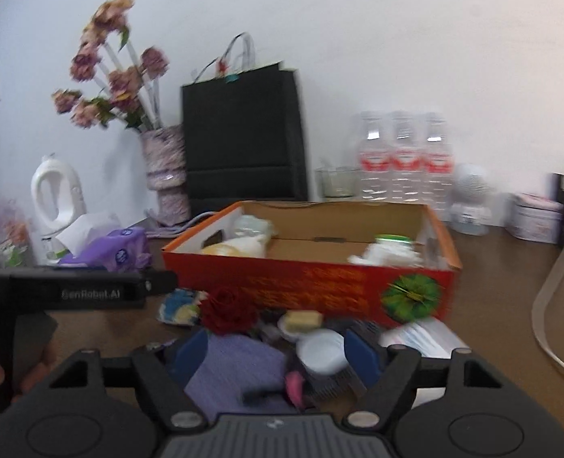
Looking through the camera, the white wipes pack at pixel (420, 336) is about 20.2 centimeters away.
Looking through the camera, the purple pouch at pixel (234, 369) is about 24.0 centimeters away.
Looking through the camera, the white round lid at pixel (321, 353) is about 22.1 centimeters away.
Looking through the camera, the point at (295, 50) is about 57.9 centimeters away.
Looking through the camera, the point at (268, 454) is about 4.2 centimeters away.
Looking through the camera, the point at (389, 192) is about 56.6 centimeters away.
From the lens, the point at (118, 28) is about 41.6 centimeters away.
